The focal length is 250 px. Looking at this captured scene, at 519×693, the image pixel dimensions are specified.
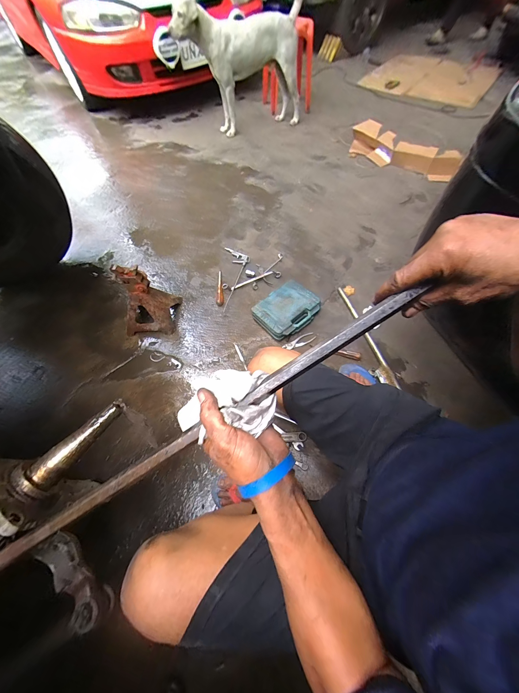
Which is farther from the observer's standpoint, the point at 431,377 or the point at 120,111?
the point at 120,111

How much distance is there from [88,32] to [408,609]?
2.667 metres

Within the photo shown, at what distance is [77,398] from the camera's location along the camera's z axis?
886 millimetres

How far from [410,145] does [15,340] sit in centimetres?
214.4

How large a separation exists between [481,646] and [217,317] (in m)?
0.985

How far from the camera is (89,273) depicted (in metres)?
1.169

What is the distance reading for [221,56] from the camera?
1374 millimetres

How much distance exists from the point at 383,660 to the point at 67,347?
1.179 m

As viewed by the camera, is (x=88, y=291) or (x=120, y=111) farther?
(x=120, y=111)

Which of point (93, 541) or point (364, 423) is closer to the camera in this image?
point (364, 423)

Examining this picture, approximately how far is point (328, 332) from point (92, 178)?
1734 mm

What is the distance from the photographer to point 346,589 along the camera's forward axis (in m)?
0.261

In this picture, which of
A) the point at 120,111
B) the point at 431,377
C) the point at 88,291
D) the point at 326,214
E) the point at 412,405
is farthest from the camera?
the point at 120,111

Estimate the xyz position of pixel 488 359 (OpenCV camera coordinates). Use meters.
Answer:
(0.519, 0.029, 0.568)

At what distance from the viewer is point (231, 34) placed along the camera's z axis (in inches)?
50.64

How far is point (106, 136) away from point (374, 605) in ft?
8.755

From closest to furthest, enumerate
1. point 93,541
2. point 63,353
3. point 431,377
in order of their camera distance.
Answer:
1. point 93,541
2. point 431,377
3. point 63,353

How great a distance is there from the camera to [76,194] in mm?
1506

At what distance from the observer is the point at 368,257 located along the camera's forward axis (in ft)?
3.713

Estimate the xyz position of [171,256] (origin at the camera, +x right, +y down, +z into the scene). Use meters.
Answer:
(-0.424, -0.436, 1.213)

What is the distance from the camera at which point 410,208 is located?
1.260m

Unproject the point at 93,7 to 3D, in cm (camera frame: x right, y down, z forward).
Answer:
(-93.0, -189.6, 140.8)

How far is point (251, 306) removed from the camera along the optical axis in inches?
41.36
